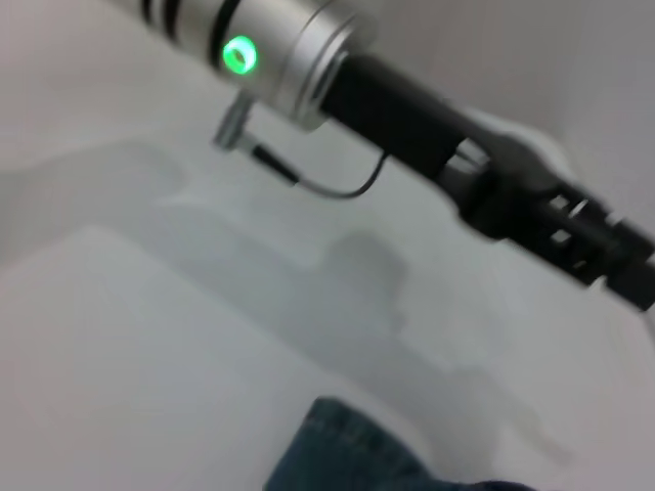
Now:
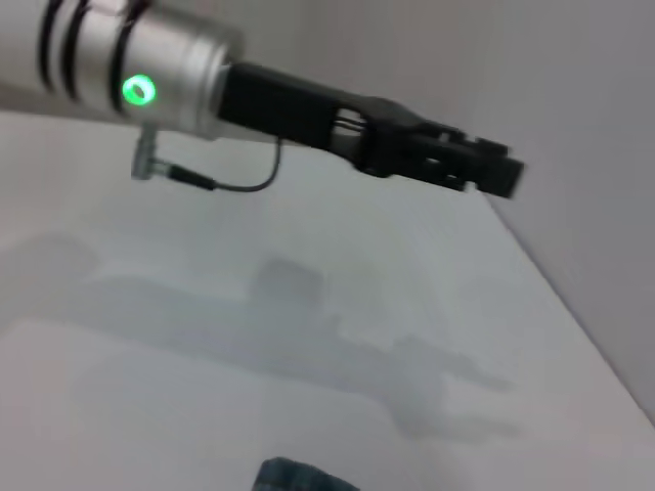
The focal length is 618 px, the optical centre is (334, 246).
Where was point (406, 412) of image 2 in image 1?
[457, 382]
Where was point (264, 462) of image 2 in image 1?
[317, 400]
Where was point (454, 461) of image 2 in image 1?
[496, 442]
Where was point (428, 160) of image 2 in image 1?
moved
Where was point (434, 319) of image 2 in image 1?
[500, 294]
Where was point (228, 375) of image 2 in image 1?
[289, 305]
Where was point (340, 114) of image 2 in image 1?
moved
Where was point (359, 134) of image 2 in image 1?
moved
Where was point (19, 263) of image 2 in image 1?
[105, 147]
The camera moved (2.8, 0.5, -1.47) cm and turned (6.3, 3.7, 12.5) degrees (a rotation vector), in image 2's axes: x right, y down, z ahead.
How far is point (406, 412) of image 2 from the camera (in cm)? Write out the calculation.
Same point in image 1: (457, 382)
Lens distortion: small
With the camera's turn undone = (457, 382) rotated by (-6.3, -3.7, -12.5) degrees = (453, 426)
Disparity in x = 453 - 406 = 47 px
Pixels from centre = 453 - 334 = 119 px
Depth = (focal length · move right - pixels from centre · move ahead) / disparity = (618 · 2.8 - 119 · (-1.47)) / 47 = (1730.4 - (-174.93)) / 47 = 1905.33 / 47 = 40.5 cm
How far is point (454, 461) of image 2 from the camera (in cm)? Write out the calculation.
Same point in image 1: (496, 442)
Lens distortion: small
With the camera's turn undone = (496, 442) rotated by (-6.3, -3.7, -12.5) degrees = (506, 478)
Disparity in x = 506 - 454 = 52 px
Pixels from centre = 506 - 334 = 172 px
Depth = (focal length · move right - pixels from centre · move ahead) / disparity = (618 · 2.8 - 172 · (-1.47)) / 52 = (1730.4 - (-252.84)) / 52 = 1983.24 / 52 = 38.1 cm
